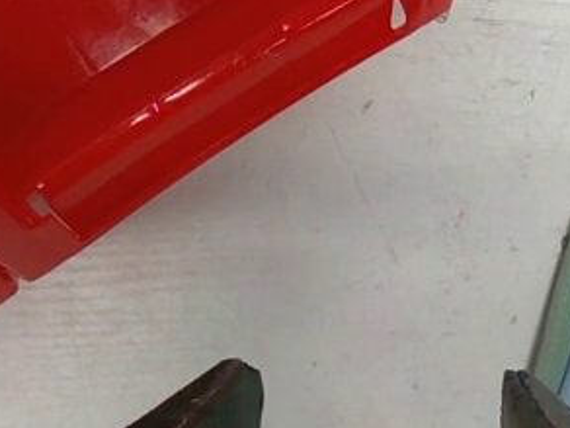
<question>In terms of depth, which comes first from the camera: point <512, 155> or point <231, 425>?</question>
<answer>point <231, 425></answer>
<question>How far does point <0, 229> sit from point <231, 425>? Answer in m.</question>
<answer>about 0.067 m</answer>
<question>I'm trying to tell which is farther from the camera, point <291, 411> or point <0, 229>.</question>
<answer>point <291, 411></answer>
<question>How far is it from point <393, 384> over to point <291, 411>? Answer in m.</question>
<answer>about 0.034 m</answer>
<question>Measure the straight-line distance from point <512, 155> to point <367, 221>. Answer in m.</question>
<answer>about 0.051 m</answer>
<question>distance from camera to point <393, 384>? Answer in m.</question>
<answer>about 0.268 m</answer>
<question>From the camera, how far is point <498, 352>? Answer in m.</question>
<answer>about 0.277 m</answer>
<question>Find the depth of point <367, 221>. Answer in m.</question>
<answer>about 0.251 m</answer>
